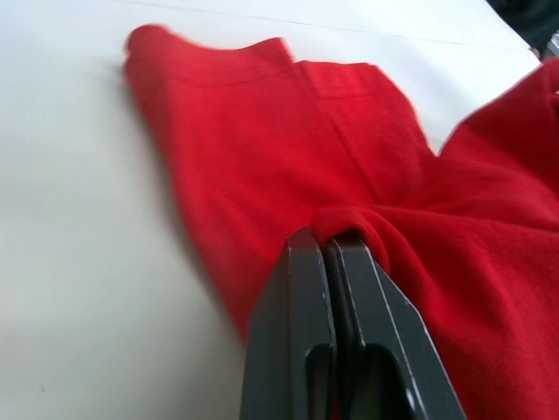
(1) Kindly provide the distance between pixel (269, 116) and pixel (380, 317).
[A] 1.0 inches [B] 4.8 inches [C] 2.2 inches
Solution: B
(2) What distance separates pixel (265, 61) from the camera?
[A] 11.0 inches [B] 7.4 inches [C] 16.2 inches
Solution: B
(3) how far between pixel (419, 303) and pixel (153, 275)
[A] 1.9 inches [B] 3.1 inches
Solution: B
